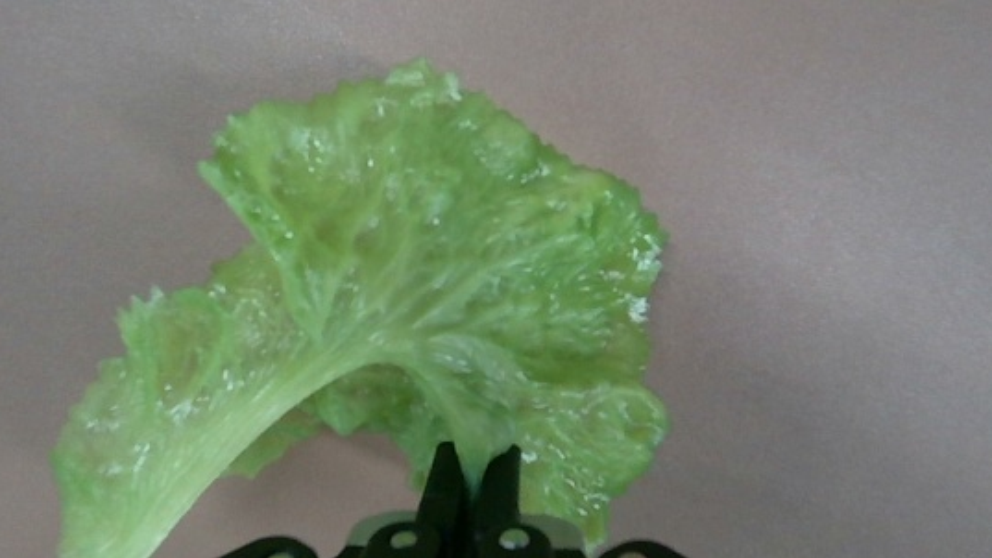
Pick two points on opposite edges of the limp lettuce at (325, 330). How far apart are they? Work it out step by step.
Actual size ≈ 12.0 cm
Endpoints: (104, 361), (653, 286)
Size in the image = √((653 − 104)² + (361 − 286)²) = 554 px
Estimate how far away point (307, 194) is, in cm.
14.5
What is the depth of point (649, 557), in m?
0.11
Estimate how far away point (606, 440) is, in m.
0.16
